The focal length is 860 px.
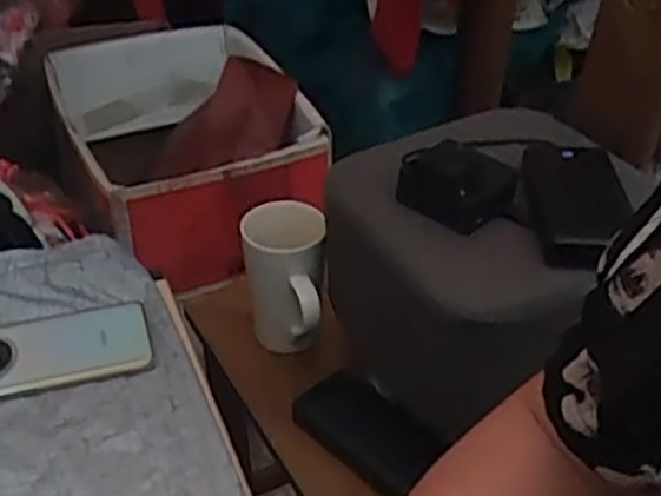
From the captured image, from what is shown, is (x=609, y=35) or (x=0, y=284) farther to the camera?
(x=609, y=35)

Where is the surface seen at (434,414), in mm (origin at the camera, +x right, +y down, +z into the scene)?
(87, 140, 725)

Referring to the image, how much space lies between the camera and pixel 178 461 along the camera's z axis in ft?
1.847

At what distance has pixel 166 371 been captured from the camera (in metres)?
0.632

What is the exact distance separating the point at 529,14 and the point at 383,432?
5.101 ft

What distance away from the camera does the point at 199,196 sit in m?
1.267

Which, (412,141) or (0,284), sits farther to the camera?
(412,141)

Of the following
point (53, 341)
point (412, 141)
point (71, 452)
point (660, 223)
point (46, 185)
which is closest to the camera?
point (660, 223)

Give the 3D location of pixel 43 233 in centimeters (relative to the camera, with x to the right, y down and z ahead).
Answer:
(-36.4, -1.8, 107.3)

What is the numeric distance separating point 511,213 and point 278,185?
0.638 meters

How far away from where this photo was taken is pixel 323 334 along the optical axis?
88.2 cm

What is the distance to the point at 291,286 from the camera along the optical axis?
2.810ft

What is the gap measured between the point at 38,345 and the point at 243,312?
34.3 cm

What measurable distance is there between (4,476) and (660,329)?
0.414 metres

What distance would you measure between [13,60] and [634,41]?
2.961 ft

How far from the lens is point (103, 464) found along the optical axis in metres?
0.557

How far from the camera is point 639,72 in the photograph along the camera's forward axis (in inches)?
32.71

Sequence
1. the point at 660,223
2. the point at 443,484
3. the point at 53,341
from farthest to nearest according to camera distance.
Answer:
the point at 53,341
the point at 443,484
the point at 660,223

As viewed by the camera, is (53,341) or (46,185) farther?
(46,185)

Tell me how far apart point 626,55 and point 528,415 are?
0.524 metres

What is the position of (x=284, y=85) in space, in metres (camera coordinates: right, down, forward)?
(-0.085, -0.296, 1.579)

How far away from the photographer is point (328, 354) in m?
0.896

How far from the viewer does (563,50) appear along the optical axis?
6.769ft
